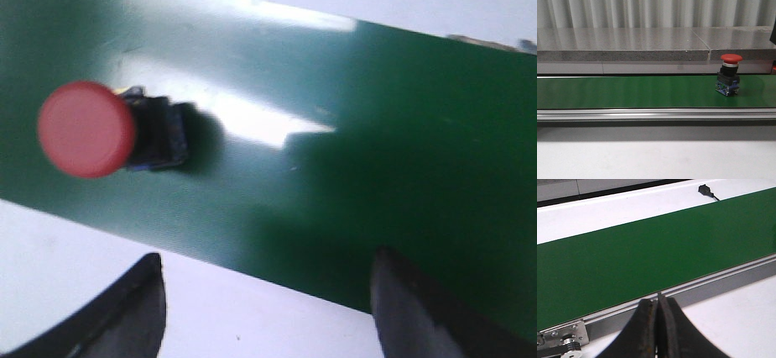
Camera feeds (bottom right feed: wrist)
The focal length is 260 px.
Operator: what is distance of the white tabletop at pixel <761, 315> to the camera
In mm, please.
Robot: 422
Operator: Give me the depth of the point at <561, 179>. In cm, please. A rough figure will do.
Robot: 53
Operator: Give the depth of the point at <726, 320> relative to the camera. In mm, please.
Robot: 414
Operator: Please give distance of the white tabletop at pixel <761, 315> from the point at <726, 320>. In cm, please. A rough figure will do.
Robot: 6
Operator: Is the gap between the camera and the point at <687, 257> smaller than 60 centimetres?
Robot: yes
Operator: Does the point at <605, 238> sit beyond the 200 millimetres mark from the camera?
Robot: yes
